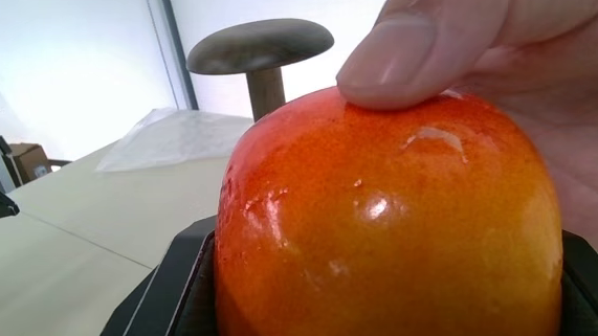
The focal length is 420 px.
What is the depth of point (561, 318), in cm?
6.8
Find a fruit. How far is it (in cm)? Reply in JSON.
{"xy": [389, 254], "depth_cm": 5.9}
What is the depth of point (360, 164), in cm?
6.2
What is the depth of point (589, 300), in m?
0.063
